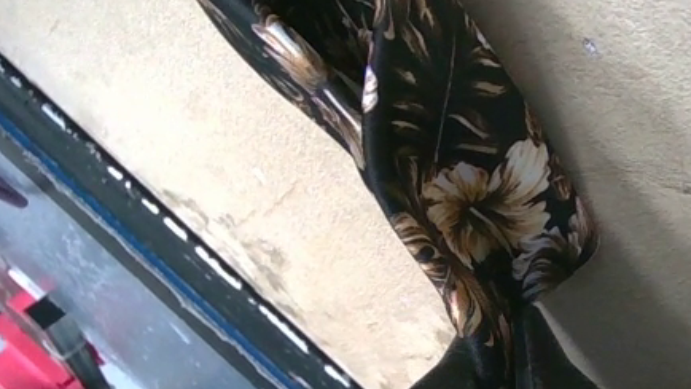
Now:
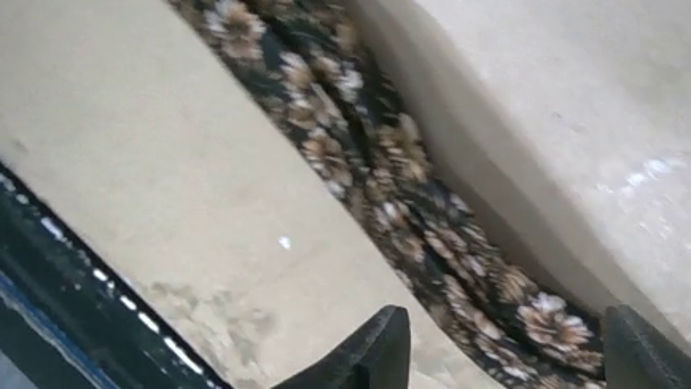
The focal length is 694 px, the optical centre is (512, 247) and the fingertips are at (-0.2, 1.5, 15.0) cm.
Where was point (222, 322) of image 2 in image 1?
[238, 244]
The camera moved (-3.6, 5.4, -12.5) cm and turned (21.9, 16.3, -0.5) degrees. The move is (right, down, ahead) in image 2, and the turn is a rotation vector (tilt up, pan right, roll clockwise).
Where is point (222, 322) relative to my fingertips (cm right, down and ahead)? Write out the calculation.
Same point in image 1: (238, 244)
Lens distortion: small
Corrected for the turn = (238, 244) rotated by (-21.9, -16.3, 0.5) degrees = (-69, 547)
Parallax in x = -69 - 222 = -291 px
Pixels from centre = -69 - 512 = -581 px
Depth = (focal length * move right - pixels from centre * move ahead) / parallax = (694 * (-3.6) - (-581) * (-12.5)) / (-291) = (-2498.4 - 7262.5) / (-291) = -9760.9 / (-291) = 33.5 cm
Right of the camera = (x - centre x) * depth / focal length = (222 - 512) * 33.5 / 694 = -14.0 cm
Down from the camera = (y - centre y) * depth / focal length = (322 - 247) * 33.5 / 694 = 3.6 cm
Offset = (right, down, depth) - fingertips = (-14.0, 3.6, 33.5) - (-0.2, 1.5, 15.0) = (-13.8, 2.1, 18.5) cm
Would the fingertips close on that exact spot? no
